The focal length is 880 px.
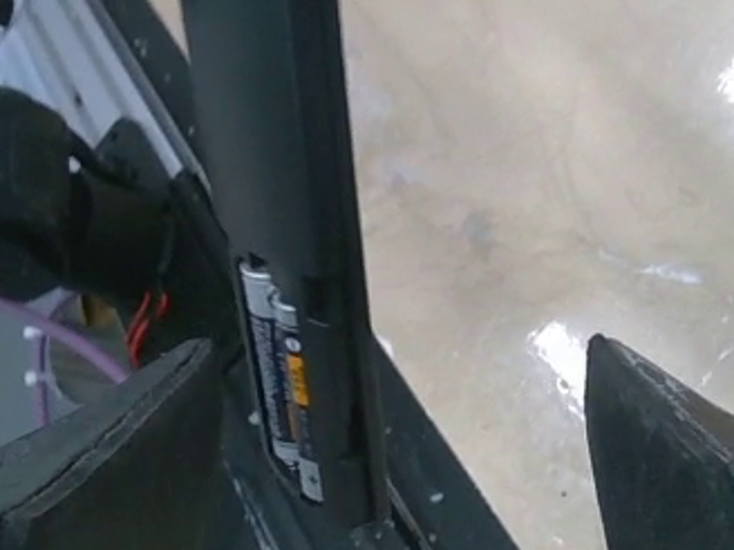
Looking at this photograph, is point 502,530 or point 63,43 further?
point 63,43

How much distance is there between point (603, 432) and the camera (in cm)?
13.4

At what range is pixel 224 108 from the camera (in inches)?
5.55

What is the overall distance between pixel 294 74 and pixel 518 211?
0.27 m

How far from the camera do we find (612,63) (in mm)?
370

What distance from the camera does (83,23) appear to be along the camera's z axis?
63.3 cm

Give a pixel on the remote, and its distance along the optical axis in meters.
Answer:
(274,81), 0.128 meters

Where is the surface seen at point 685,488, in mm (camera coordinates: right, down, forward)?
(34, 23, 94)

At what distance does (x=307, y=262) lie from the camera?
0.14 metres

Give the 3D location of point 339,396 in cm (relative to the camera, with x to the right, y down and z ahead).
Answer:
(-0.4, 2.0, 14.7)

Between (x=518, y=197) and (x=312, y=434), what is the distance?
24.9cm

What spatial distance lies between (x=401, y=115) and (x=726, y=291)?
0.18 m

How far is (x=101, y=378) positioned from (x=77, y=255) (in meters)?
0.10

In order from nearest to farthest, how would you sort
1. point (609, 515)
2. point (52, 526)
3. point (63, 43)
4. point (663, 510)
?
point (52, 526), point (663, 510), point (609, 515), point (63, 43)

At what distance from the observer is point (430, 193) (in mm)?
414

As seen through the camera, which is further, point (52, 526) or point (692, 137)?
point (692, 137)

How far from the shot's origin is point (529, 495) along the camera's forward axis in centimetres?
35.0

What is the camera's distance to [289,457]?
0.17 m
